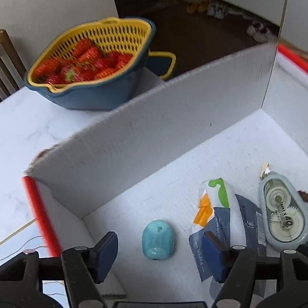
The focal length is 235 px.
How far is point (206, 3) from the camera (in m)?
1.78
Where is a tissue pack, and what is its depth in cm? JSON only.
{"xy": [228, 216], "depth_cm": 17.9}
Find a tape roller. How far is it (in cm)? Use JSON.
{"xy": [285, 213], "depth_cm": 20.3}
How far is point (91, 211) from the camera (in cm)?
25.0
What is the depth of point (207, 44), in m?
1.56
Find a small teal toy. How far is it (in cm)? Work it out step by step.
Pixel: (158, 239)
Edges: (158, 219), (158, 260)
Span in the image = 260 − 219 = 41 px
Actual span ≈ 3.9 cm
Distance from the camera = focal length × actual span / span in the image = 235 × 3.9 / 41 = 22.4 cm
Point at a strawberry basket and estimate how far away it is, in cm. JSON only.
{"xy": [96, 65], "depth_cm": 27.5}
